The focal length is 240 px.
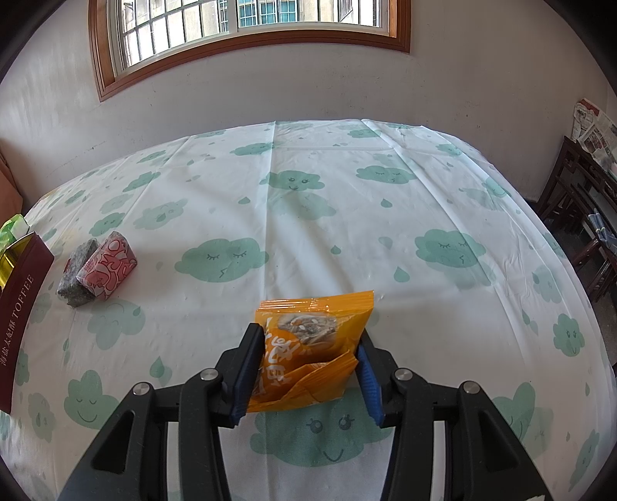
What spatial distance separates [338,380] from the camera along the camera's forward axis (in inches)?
3.61

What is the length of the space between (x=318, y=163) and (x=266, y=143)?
0.363 feet

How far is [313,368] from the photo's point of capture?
3.48 inches

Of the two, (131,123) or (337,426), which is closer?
(337,426)

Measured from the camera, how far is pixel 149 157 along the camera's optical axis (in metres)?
0.351

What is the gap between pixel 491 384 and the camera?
0.097 m

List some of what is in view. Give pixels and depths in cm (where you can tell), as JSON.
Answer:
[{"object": "grey block", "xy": [77, 269]}, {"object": "red-and-white patterned block", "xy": [110, 265], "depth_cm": 14.0}, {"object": "orange snack packet", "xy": [320, 324], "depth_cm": 10.0}]

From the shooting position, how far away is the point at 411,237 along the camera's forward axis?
0.584 ft

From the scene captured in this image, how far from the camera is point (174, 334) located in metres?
0.129

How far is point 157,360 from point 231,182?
196mm

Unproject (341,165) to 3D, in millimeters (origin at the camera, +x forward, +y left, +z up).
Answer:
(260, -44, 120)

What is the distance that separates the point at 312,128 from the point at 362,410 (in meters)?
0.406

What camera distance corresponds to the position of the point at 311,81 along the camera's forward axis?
0.788m

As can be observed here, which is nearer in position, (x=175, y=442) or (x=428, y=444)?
(x=428, y=444)

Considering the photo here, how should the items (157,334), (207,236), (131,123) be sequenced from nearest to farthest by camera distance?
(157,334)
(207,236)
(131,123)

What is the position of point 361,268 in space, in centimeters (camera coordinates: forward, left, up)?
(15.9, -4.0, -0.2)

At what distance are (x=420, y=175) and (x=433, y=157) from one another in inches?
3.51

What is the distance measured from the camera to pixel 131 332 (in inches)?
5.06
